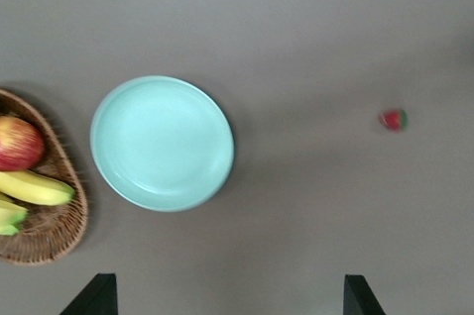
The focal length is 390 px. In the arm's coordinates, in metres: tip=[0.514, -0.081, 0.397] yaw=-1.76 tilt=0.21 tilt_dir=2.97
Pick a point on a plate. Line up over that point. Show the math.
Plate: pixel (161, 138)
Going straight down, the gripper lands at: (247, 98)
Error right in the picture ≈ -0.126 m
Error up in the picture ≈ -0.056 m
Picture right, in the arm's axes = (cos(yaw), sin(yaw)) = (cos(-1.76), sin(-1.76)) = (-0.188, -0.982)
Picture up, in the arm's axes = (-sin(yaw), cos(yaw)) = (0.982, -0.188)
Move = error right × picture right + error up × picture up = -0.126 × (-0.188, -0.982) + (-0.056) × (0.982, -0.188) = (-0.031, 0.134) m
New position = tip + move = (0.514, -0.081) + (-0.031, 0.134) = (0.483, 0.053) m
Length of the move = √((-0.031)² + 0.134²) = 0.138 m
Already lined up (within 0.02 m)? 0.138 ≥ 0.02, so no
